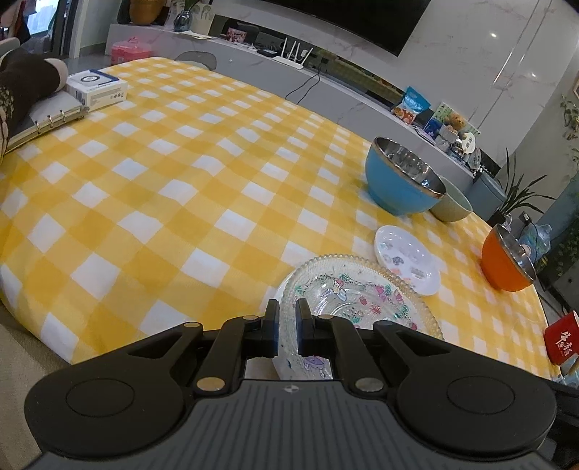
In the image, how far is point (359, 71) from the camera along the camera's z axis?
150.5 cm

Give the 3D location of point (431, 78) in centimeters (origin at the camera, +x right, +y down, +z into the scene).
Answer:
(93.0, -107.0, 136.5)

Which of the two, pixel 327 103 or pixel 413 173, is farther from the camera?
pixel 327 103

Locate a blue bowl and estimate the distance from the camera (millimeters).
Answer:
[394,184], 305 millimeters

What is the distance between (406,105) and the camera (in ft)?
4.951

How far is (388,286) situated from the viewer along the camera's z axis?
0.225 meters

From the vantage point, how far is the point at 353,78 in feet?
5.089

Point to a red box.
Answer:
[563,340]

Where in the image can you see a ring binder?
(47, 121)

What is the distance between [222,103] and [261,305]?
14.01 inches

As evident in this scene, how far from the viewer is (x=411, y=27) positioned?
1.122 metres

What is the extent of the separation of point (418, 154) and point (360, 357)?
1.747 meters

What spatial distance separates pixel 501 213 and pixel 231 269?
2095 mm

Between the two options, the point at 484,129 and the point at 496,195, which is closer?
the point at 496,195

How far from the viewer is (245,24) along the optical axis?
1.439 meters

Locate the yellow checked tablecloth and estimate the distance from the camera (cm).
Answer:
[163,203], 20.8 cm

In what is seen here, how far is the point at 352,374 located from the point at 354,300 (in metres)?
0.147

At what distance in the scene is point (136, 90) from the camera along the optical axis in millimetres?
333

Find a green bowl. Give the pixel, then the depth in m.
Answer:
[454,204], 0.372 m

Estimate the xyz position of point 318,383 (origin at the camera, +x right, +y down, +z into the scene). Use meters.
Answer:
(0.007, 0.035, 0.060)

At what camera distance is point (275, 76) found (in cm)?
143.7

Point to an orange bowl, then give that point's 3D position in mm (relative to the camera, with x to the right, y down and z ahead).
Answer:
[503, 260], at (325, 31, 317)

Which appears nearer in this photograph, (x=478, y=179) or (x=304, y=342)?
(x=304, y=342)
